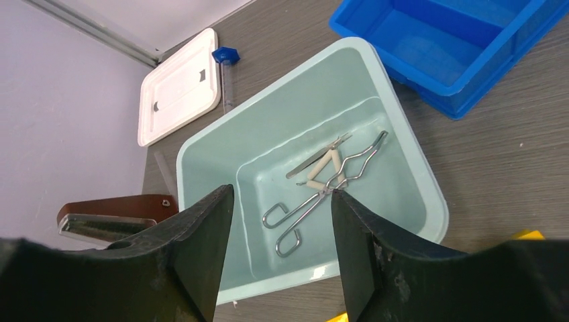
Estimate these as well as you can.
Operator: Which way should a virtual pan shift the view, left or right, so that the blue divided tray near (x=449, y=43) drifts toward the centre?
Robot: right
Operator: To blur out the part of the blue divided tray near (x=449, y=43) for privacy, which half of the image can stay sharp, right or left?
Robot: left
